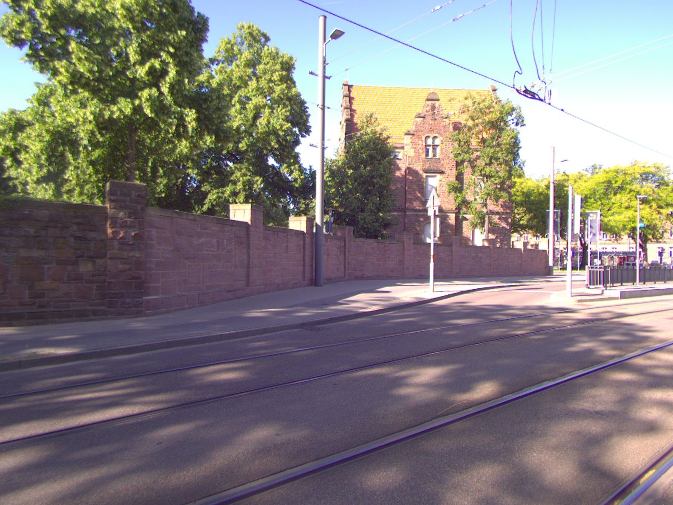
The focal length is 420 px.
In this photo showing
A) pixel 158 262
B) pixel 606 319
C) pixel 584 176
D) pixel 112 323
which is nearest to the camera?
pixel 112 323

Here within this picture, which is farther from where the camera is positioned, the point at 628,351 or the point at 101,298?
the point at 101,298

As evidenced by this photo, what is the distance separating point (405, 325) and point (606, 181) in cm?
5377

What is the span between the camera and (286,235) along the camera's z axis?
15.5m

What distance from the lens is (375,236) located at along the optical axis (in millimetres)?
26531

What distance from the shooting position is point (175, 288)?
992cm

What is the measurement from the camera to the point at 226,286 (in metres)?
11.8

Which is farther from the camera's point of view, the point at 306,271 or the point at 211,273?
the point at 306,271

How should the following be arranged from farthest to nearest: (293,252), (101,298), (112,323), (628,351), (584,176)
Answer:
(584,176), (293,252), (101,298), (112,323), (628,351)

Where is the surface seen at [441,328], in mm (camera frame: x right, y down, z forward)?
(2196, 1543, 8962)

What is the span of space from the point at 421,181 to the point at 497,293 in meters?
28.4

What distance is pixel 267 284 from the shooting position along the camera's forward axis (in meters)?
14.0

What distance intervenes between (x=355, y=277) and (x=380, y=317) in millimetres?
10990

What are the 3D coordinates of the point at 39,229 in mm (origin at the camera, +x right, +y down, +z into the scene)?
(-5746, -418, 7975)

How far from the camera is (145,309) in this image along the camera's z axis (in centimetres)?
900

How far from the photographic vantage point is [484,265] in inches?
1210

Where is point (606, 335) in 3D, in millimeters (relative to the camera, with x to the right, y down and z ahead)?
(5232, 1544, 8365)

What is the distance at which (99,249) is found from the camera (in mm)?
8548

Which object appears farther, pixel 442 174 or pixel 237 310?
pixel 442 174

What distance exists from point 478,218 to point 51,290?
125ft

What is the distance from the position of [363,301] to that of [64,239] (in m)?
7.48

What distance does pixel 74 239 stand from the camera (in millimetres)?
8299

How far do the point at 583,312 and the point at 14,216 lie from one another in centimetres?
1372
